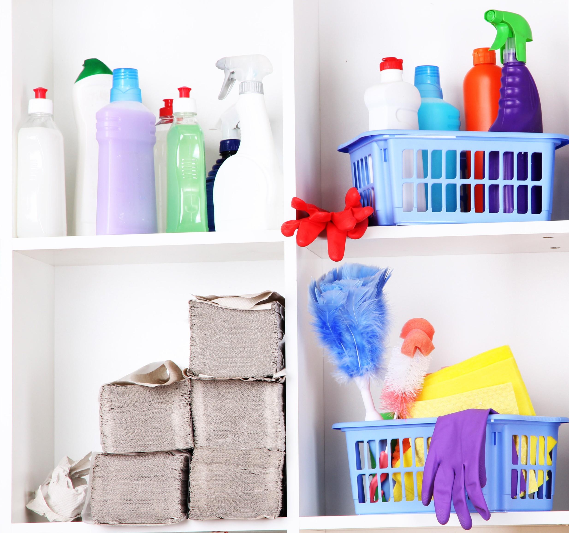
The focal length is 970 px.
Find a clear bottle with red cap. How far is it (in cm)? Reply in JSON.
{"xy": [40, 172], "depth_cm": 144.8}
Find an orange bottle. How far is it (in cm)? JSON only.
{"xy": [481, 108], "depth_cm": 147.9}
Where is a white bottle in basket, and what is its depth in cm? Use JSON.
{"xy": [396, 116], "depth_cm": 140.0}
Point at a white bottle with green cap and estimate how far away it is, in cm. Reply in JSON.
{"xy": [86, 140], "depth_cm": 151.9}
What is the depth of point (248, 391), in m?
1.347
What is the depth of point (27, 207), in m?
1.439
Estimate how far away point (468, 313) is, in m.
1.563
